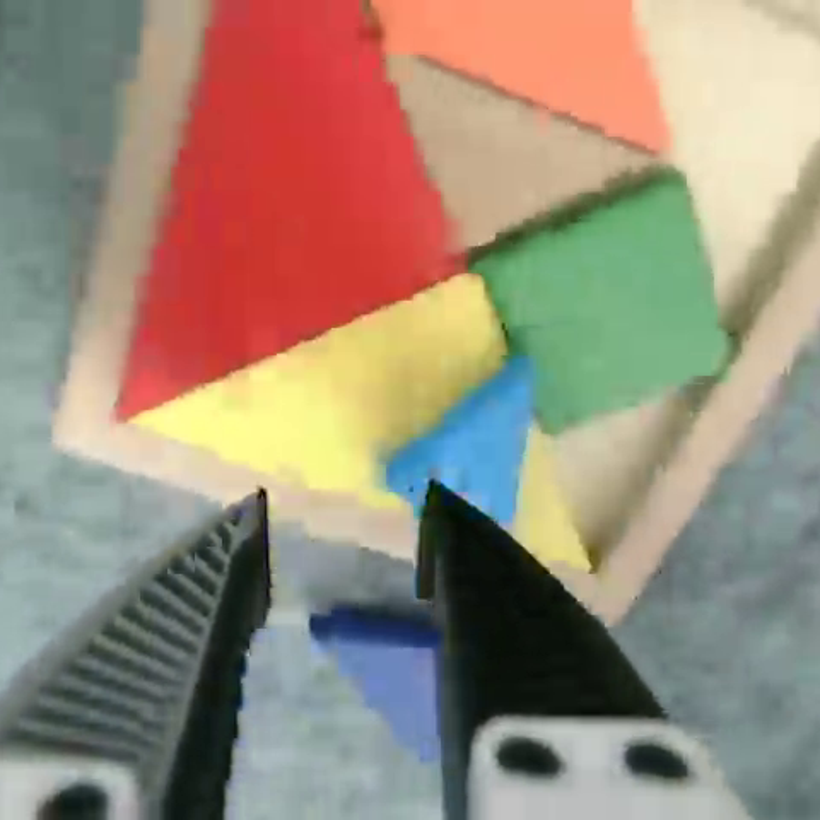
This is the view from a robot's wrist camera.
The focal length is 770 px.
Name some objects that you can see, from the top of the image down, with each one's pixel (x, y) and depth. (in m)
1. orange block: [583, 60], 0.117 m
2. red triangle block: [301, 205], 0.127 m
3. green square block: [610, 301], 0.132 m
4. yellow triangle block: [325, 412], 0.144 m
5. blue triangle block: [477, 448], 0.137 m
6. blue triangle block: [390, 660], 0.168 m

